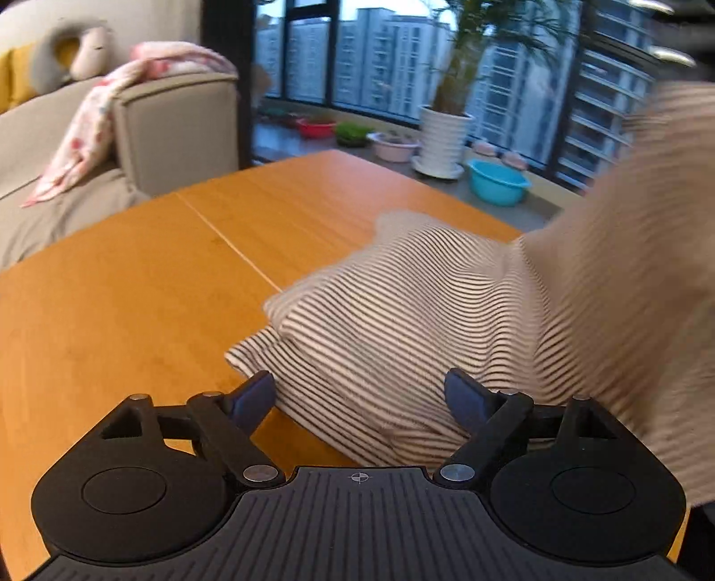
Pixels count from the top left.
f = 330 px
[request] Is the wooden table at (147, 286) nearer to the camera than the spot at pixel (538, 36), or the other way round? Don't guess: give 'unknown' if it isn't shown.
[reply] wooden table at (147, 286)
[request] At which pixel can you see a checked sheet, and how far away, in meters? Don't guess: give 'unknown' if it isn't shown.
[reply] unknown
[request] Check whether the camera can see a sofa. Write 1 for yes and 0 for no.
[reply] 1
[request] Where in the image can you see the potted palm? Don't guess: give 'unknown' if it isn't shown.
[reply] (447, 134)
